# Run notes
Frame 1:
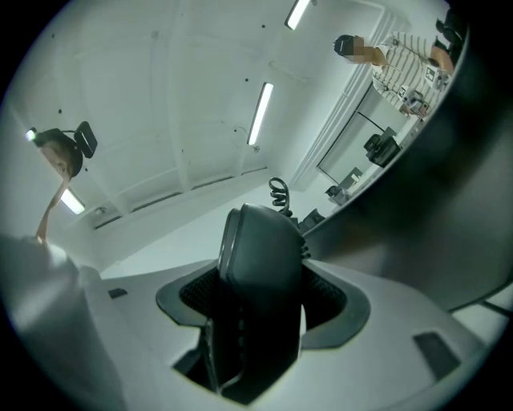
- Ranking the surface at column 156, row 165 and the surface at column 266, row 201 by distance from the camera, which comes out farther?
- the surface at column 266, row 201
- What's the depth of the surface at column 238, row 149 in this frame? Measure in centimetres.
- 304 cm
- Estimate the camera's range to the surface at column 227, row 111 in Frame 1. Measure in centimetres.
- 205 cm
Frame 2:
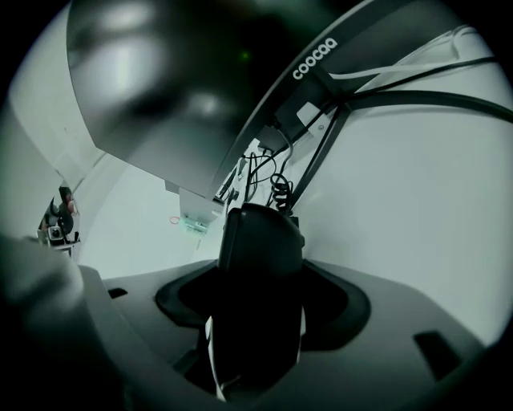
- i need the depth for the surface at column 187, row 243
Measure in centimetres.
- 104 cm
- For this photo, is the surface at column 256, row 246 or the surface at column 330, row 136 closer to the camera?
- the surface at column 256, row 246
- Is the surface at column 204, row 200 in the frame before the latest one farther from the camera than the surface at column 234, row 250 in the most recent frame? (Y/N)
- Y
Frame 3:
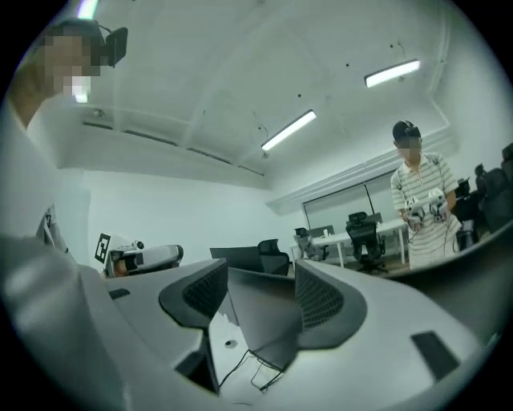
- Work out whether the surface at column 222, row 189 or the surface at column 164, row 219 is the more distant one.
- the surface at column 222, row 189
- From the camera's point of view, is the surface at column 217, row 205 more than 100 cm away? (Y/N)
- Y
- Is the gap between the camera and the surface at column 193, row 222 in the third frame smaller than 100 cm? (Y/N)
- N
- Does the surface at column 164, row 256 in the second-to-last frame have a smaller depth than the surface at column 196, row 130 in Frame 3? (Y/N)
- Y
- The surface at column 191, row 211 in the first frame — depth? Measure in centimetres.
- 242 cm
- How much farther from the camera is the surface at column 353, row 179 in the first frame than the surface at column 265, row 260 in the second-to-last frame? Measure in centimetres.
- 225 cm
